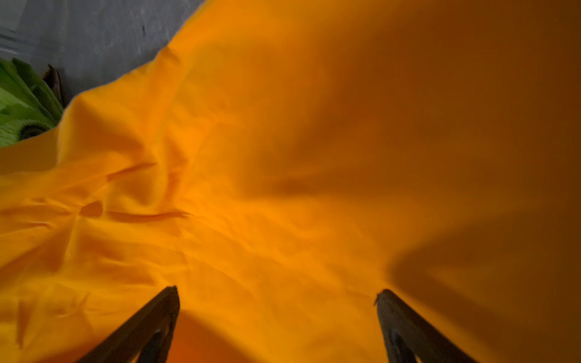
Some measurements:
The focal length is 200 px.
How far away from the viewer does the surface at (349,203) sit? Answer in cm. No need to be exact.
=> 11
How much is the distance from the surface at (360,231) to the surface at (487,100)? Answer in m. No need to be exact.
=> 0.07
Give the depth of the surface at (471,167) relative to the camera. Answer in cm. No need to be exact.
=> 8
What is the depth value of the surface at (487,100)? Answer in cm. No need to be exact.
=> 8
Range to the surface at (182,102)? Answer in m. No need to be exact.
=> 0.13
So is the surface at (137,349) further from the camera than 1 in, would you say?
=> Yes
